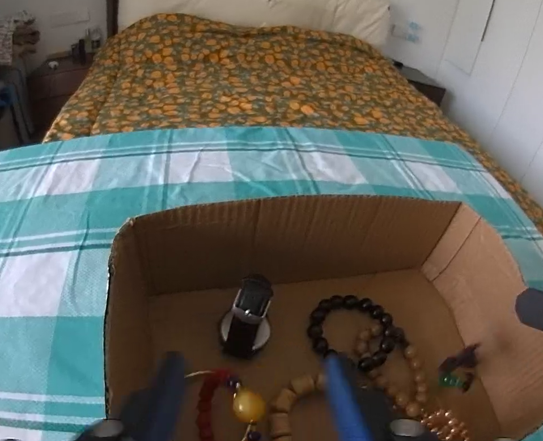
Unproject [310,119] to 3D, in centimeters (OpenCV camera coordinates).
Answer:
(14.8, -37.9, 127.1)

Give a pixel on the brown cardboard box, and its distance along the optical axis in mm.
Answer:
[507, 293], 242 mm

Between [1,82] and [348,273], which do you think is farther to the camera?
[1,82]

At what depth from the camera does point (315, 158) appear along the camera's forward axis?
48.0 cm

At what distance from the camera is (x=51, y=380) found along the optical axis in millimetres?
204

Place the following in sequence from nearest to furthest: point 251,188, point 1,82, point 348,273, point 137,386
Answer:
1. point 137,386
2. point 348,273
3. point 251,188
4. point 1,82

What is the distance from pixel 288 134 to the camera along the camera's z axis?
20.76 inches

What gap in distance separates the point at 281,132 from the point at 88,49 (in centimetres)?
200.4

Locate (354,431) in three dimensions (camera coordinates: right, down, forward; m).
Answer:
(0.022, 0.053, 0.077)

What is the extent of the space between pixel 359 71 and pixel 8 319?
1982 mm

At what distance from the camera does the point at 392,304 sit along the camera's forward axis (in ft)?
0.99

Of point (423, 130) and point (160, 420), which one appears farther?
point (423, 130)

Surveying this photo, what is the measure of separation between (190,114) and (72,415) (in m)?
1.13

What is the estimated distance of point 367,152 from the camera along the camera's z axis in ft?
1.72

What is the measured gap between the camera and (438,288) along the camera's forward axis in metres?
0.32

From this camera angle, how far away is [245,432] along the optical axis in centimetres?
19.8

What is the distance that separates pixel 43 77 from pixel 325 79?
1611 millimetres

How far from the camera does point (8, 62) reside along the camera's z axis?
1383 mm
